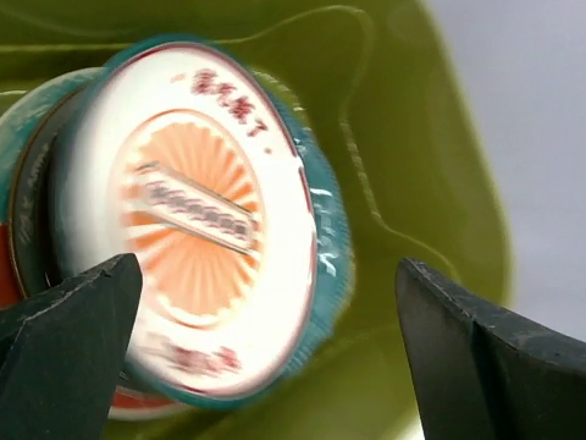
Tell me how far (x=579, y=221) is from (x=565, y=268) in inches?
2.31

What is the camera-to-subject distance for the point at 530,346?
7.9 cm

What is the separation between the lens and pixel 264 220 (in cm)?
30.1

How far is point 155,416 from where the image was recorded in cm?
26.2

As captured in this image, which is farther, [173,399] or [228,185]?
[228,185]

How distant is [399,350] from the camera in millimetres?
308

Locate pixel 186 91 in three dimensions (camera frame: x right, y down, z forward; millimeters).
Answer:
(-61, -73, 270)

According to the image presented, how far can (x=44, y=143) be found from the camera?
0.240 meters

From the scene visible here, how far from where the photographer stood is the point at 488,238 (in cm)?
33.5

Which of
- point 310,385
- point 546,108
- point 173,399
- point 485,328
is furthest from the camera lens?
point 546,108

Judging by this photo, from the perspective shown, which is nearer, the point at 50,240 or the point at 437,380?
the point at 437,380

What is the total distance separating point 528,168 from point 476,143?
14.9 cm

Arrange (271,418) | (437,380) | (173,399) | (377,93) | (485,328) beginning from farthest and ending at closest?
1. (377,93)
2. (271,418)
3. (173,399)
4. (437,380)
5. (485,328)

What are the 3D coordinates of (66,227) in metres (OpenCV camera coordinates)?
(-0.107, 0.004, 0.223)

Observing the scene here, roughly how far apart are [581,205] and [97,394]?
1.530 feet

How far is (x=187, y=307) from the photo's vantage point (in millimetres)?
247

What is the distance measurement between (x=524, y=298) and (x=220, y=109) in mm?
428

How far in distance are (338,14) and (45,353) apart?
0.340 m

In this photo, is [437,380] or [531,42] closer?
[437,380]

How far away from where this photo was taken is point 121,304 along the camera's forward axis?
0.446 ft

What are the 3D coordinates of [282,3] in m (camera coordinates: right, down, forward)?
(-0.007, -0.151, 0.331)

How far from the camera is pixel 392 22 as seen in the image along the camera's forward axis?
1.175 feet

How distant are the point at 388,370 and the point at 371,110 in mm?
214
